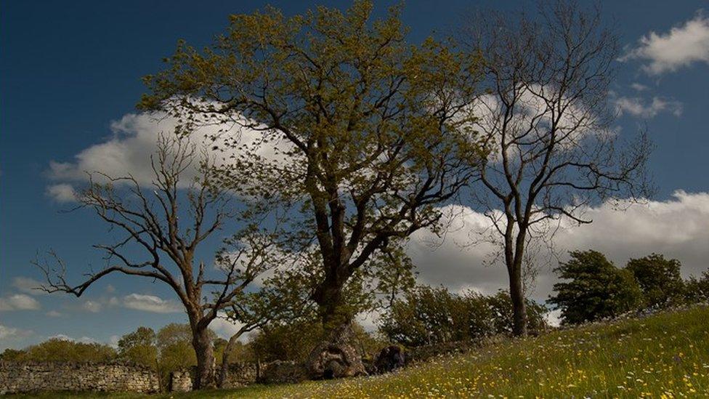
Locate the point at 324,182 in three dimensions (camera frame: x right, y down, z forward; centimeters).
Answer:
(-141, -78, 2538)

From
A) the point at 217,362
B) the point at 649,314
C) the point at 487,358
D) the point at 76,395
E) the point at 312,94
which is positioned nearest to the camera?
the point at 487,358

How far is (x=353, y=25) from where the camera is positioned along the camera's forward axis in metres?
27.8

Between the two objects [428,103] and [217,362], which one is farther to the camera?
[217,362]

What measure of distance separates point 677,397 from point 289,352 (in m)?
39.2

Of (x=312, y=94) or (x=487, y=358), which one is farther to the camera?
(x=312, y=94)

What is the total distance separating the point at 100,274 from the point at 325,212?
15.8 metres

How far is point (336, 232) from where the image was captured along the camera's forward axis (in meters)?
27.8

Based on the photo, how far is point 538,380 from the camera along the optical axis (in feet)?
31.6

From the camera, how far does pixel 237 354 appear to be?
261ft

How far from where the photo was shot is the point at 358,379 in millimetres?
22297

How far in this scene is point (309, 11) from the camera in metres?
28.0

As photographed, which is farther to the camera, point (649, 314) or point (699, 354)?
point (649, 314)

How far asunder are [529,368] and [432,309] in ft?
109

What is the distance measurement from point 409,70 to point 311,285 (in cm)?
1220

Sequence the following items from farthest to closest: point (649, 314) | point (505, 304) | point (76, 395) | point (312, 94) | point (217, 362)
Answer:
point (217, 362)
point (505, 304)
point (76, 395)
point (312, 94)
point (649, 314)

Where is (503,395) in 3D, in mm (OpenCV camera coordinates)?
(2337, 3075, 8531)

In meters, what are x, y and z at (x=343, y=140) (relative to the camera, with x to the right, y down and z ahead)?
(-0.54, -2.80, 25.80)

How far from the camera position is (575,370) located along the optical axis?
10344 mm

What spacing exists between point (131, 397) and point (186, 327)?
169 feet

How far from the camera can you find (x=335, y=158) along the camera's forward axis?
2542 cm

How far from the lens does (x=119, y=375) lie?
38.0 m

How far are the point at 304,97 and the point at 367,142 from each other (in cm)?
475
